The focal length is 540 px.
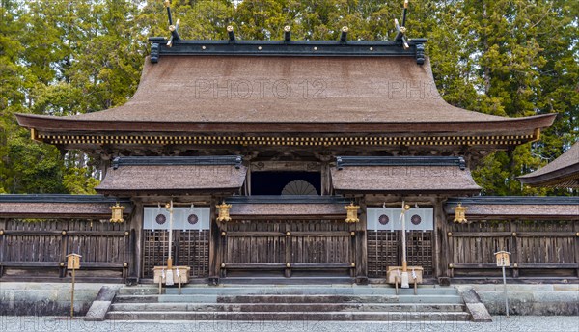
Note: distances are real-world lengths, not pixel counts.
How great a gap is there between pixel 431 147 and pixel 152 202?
798 cm

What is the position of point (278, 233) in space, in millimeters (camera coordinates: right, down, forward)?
(-274, 1657, 13273)

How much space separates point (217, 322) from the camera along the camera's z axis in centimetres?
1148

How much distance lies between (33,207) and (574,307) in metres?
13.4

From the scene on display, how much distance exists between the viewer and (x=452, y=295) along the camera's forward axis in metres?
12.6

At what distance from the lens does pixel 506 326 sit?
11.1m

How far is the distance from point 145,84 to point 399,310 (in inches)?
473

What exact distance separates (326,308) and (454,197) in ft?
13.8

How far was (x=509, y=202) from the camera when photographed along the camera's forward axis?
1355 centimetres

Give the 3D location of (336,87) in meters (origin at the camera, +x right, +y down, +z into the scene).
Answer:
(1.65, -2.77, 18.95)

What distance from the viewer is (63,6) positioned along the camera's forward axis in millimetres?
32875

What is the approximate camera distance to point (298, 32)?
94.8 ft

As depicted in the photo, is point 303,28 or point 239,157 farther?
point 303,28

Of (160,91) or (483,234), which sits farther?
(160,91)

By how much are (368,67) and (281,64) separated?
3296 mm

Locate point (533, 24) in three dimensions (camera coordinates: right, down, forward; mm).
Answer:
(12958, -7518, 28578)

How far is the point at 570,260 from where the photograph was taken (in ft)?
43.6

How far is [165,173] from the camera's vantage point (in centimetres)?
1344

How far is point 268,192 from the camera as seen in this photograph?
2181 centimetres

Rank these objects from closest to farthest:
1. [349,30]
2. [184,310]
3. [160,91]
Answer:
[184,310] → [160,91] → [349,30]

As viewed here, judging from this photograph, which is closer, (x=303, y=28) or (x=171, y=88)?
(x=171, y=88)

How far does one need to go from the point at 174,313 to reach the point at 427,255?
622 cm

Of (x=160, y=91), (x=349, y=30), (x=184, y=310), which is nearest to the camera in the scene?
(x=184, y=310)
